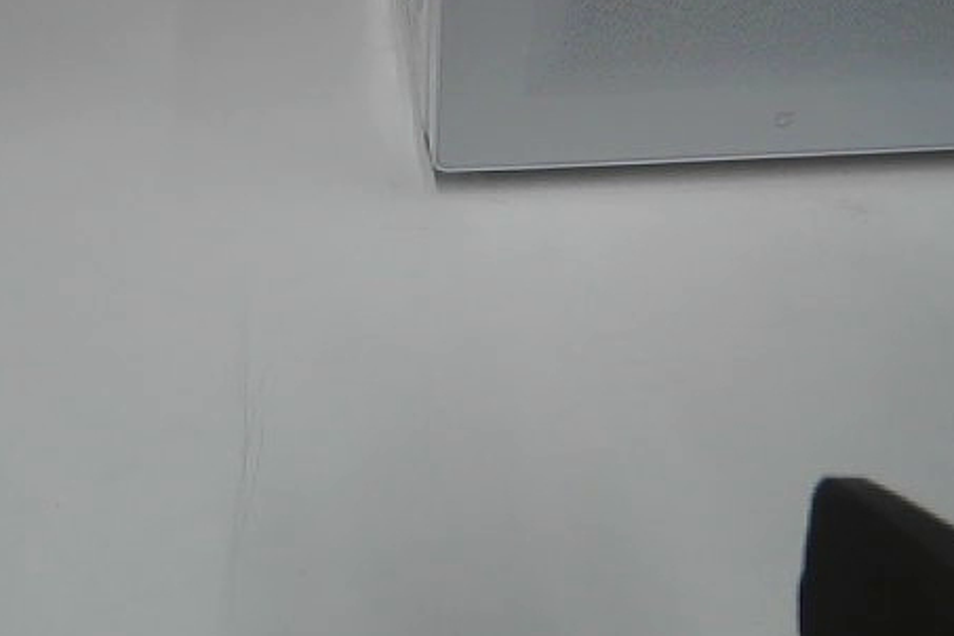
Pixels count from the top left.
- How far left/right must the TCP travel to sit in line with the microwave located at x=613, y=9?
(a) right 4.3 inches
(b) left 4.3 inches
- (a)
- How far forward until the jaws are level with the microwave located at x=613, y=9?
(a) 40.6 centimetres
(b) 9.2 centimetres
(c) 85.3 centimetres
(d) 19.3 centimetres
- (a)
